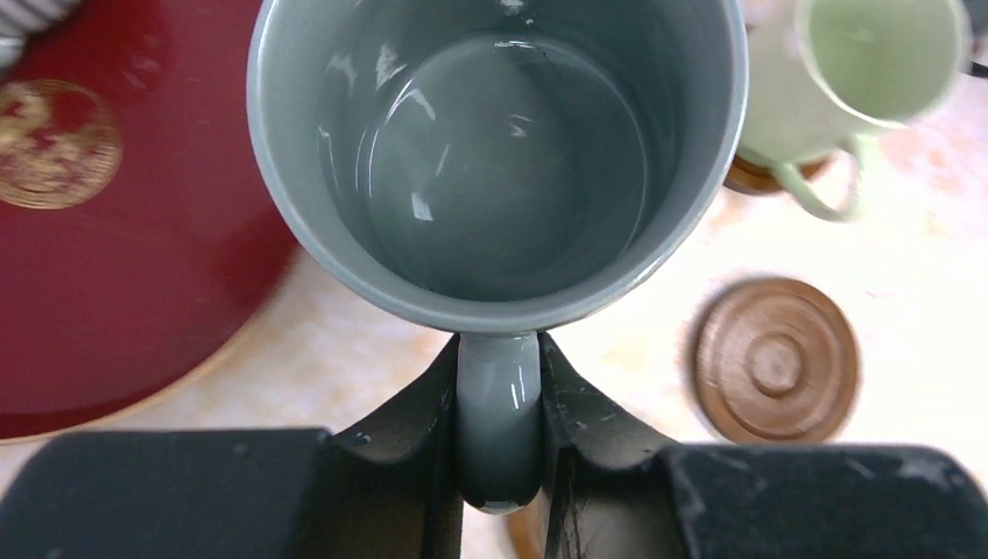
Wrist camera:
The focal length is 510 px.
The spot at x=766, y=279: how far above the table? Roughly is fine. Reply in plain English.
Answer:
Relative to the table, the height of the spot at x=766, y=279 is 0 cm.
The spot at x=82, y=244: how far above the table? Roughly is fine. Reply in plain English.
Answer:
The spot at x=82, y=244 is 0 cm above the table.
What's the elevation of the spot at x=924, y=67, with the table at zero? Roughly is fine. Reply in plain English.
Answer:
The spot at x=924, y=67 is 9 cm above the table.
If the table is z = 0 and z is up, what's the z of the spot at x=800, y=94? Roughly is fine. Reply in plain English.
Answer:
Measured up from the table, the spot at x=800, y=94 is at 9 cm.
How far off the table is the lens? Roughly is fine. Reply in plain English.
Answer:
The lens's height over the table is 29 cm.
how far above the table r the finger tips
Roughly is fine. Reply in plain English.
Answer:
To bring its tips level with the table, the hand must descend 15 cm.
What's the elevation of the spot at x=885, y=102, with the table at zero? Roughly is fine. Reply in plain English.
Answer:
The spot at x=885, y=102 is 8 cm above the table.
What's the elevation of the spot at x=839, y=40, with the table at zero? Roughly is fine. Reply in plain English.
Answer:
Measured up from the table, the spot at x=839, y=40 is at 6 cm.
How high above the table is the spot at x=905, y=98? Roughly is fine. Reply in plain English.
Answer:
The spot at x=905, y=98 is 8 cm above the table.
